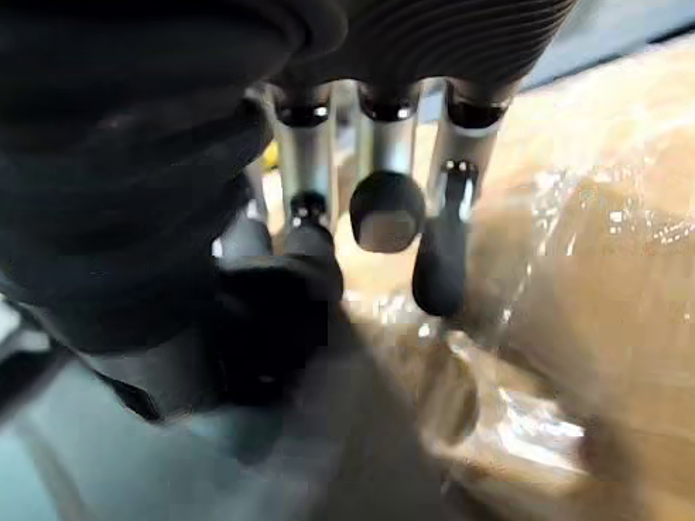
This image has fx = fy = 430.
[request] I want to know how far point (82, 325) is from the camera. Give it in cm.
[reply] roughly 7.0cm
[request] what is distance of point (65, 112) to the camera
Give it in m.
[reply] roughly 0.047m
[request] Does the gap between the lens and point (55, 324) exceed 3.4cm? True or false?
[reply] true
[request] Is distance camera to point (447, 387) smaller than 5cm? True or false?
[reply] false
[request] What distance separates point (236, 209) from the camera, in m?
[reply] roughly 0.075m
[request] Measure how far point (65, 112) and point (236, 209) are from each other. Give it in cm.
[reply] roughly 3.1cm
